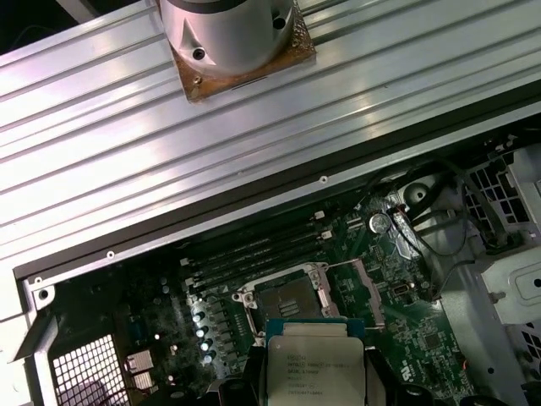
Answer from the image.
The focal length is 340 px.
**Question:** dist the surface at (290,339) to the surface at (319,333), in centimeters?
**Answer:** 1.4 centimetres

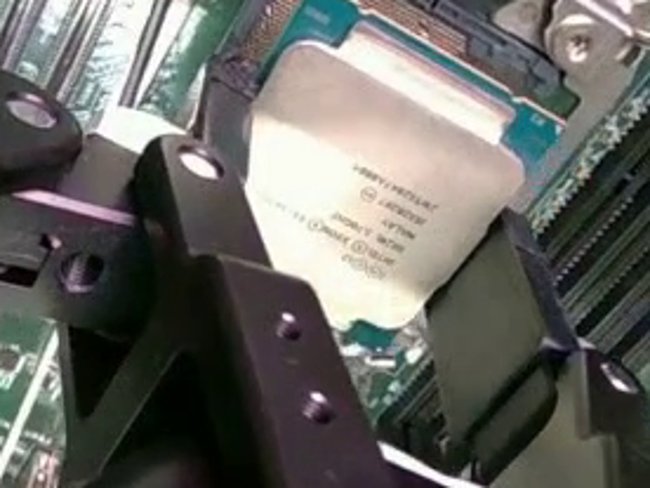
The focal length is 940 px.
**Question:** dist the surface at (222,262) to the surface at (554,81)?
A. 4.1 centimetres
B. 8.6 centimetres
**Answer:** B

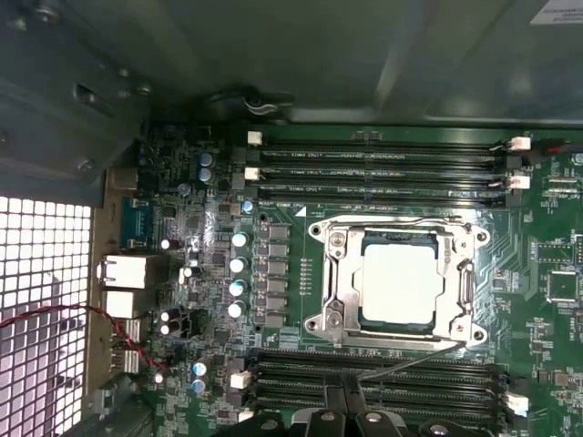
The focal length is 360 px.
**Question:** dist the surface at (155,161) to the surface at (487,78)?
A. 18.3 centimetres
B. 35.9 centimetres
C. 9.3 centimetres
D. 4.8 centimetres
**Answer:** A

